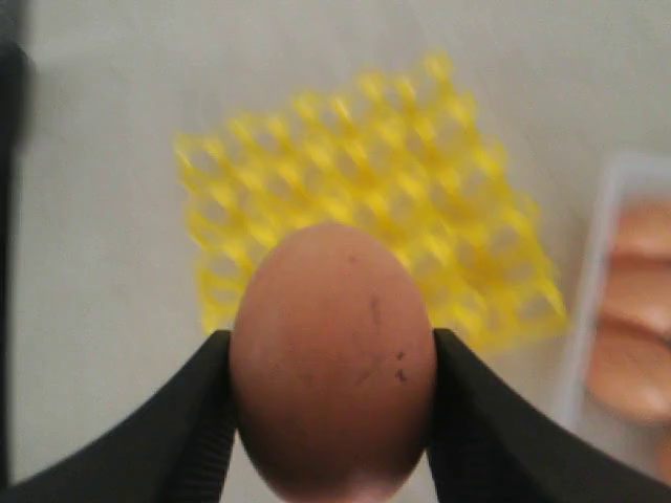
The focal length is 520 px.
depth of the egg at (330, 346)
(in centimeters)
8.7

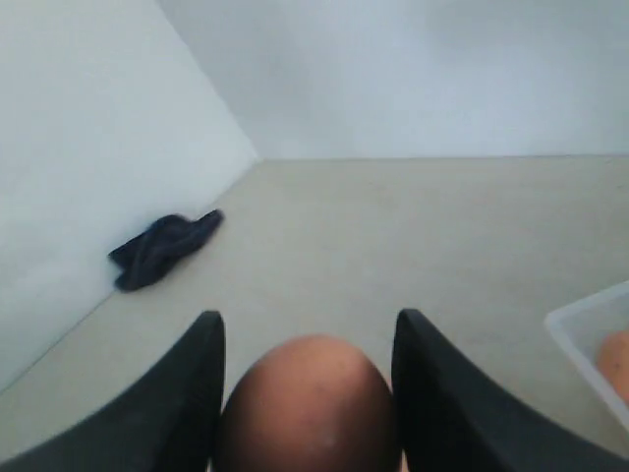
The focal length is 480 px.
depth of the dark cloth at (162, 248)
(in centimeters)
76.7

